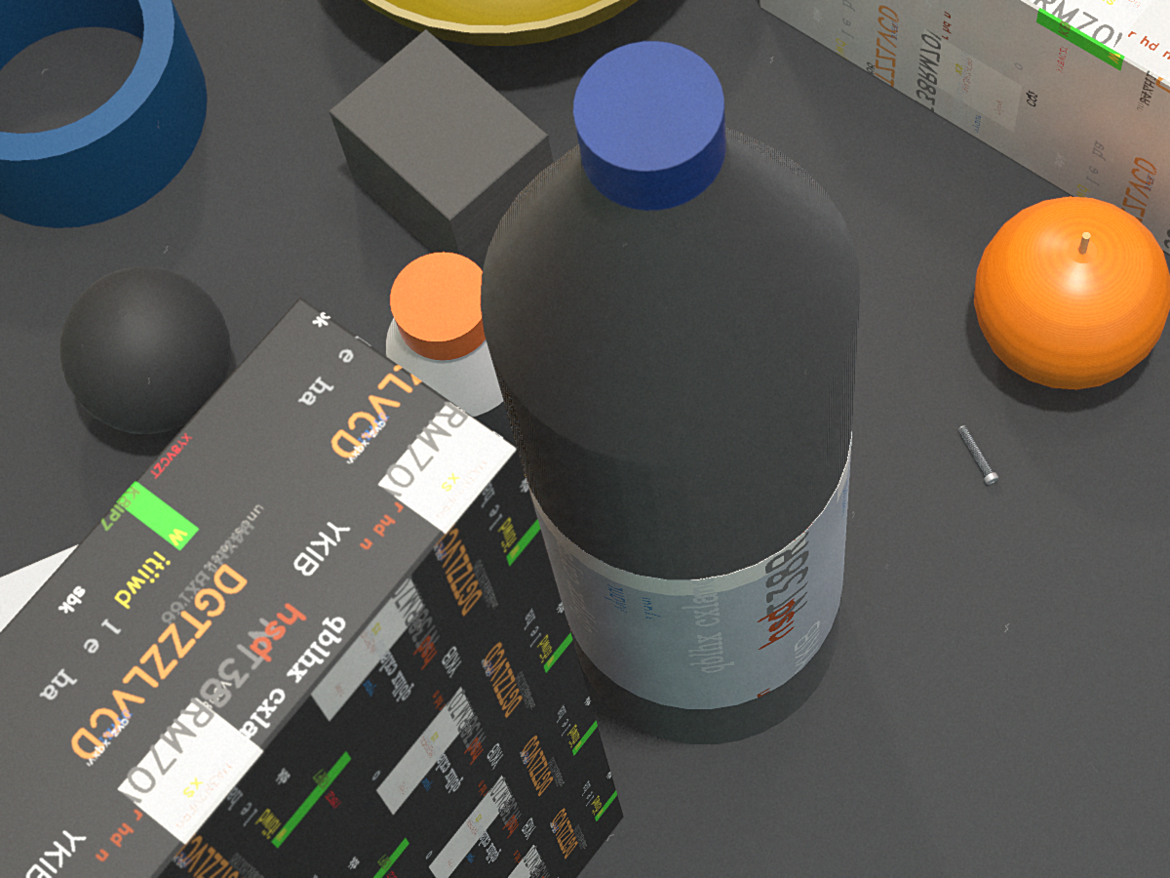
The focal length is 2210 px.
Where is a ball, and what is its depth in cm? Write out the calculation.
Location: (144, 349)
Endpoints: (87, 411), (199, 286)
Apparent size = √((199 − 87)² + (411 − 286)²) = 168 px
Physical size ≈ 5.6 cm
Depth = focal length × physical size ÷ apparent size = 2210 × 5.6 ÷ 168 = 73.7 cm
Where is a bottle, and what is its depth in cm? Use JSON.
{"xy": [682, 398], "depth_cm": 48.2}
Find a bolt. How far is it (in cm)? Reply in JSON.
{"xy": [978, 457], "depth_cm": 73.3}
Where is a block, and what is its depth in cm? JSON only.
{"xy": [439, 147], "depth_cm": 74.7}
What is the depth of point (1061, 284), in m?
0.70
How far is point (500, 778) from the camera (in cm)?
55.3
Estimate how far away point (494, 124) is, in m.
0.75
